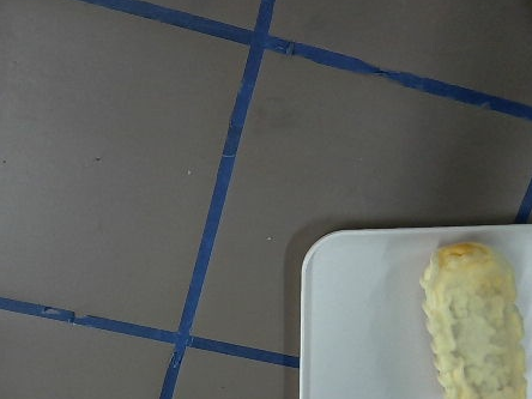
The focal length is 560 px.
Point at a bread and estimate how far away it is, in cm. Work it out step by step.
Pixel: (469, 282)
Opposite edges: (432, 342), (521, 325)
Size in the image = sqrt((521 - 432)^2 + (342 - 325)^2) = 91 px
Real size ≈ 6.5 cm
Depth = focal length * real size / size in the image = 560 * 6.5 / 91 = 40.0 cm
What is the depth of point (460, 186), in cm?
42.6
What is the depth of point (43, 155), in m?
0.40
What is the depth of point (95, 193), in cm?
41.2
